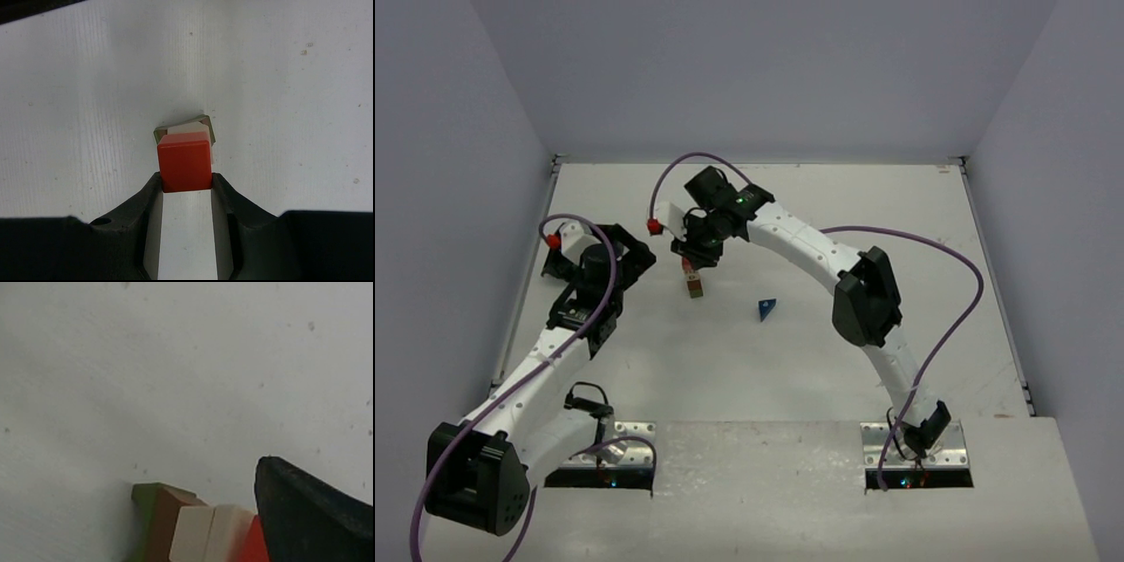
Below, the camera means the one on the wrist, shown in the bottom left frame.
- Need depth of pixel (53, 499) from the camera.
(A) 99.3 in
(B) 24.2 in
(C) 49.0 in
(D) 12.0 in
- D
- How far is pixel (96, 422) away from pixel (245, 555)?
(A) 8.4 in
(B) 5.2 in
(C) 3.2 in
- B
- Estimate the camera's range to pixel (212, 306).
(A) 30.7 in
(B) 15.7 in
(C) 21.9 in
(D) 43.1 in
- B
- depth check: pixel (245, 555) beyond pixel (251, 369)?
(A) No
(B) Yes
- A
